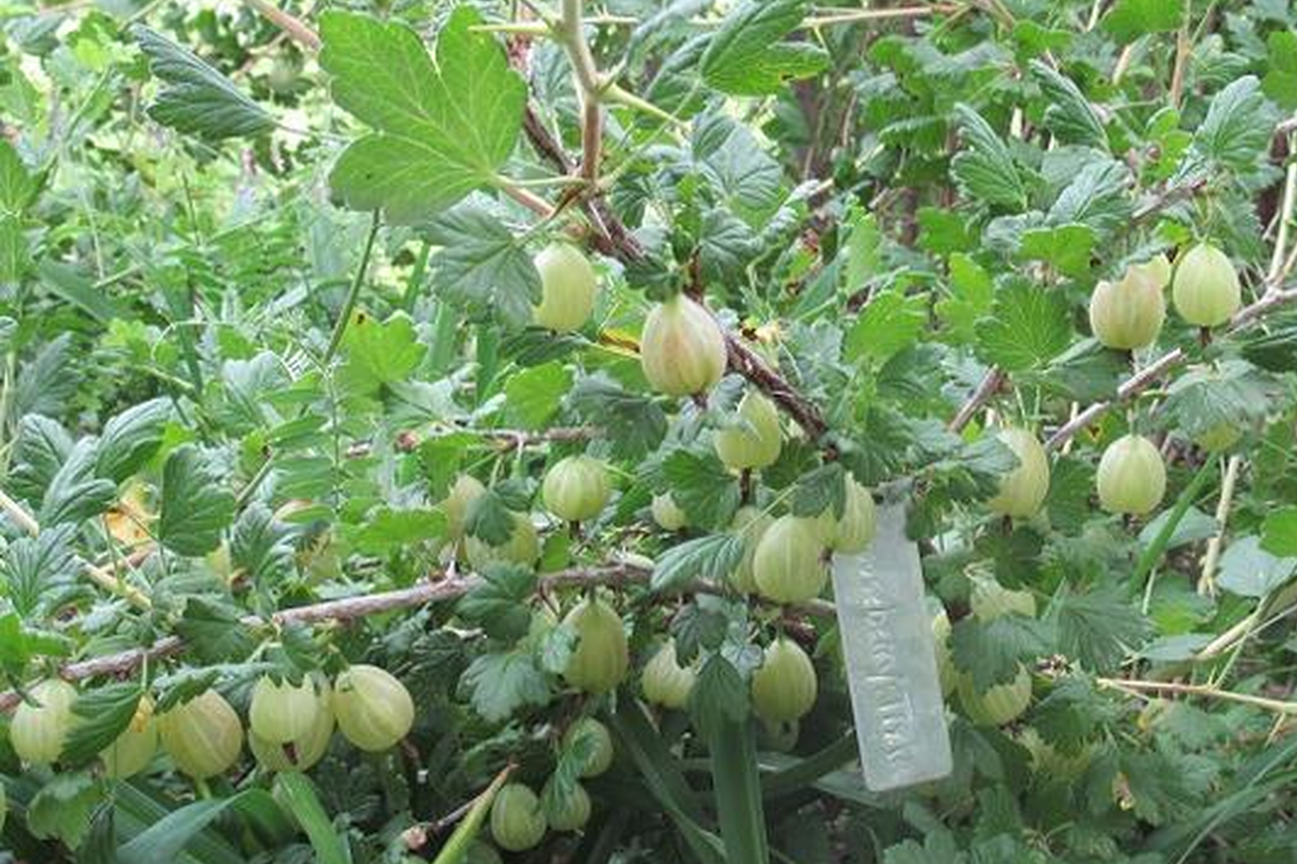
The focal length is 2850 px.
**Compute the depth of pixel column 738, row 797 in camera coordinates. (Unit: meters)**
It's roughly 0.875 meters from the lens.

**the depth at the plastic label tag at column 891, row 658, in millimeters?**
Maybe 831 millimeters.

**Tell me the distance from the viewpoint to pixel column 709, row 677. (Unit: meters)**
0.843 meters from the camera.

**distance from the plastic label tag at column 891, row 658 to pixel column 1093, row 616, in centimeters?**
The distance is about 6.4 centimeters.

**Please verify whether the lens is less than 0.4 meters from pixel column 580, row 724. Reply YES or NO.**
NO

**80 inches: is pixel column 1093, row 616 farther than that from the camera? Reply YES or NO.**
NO

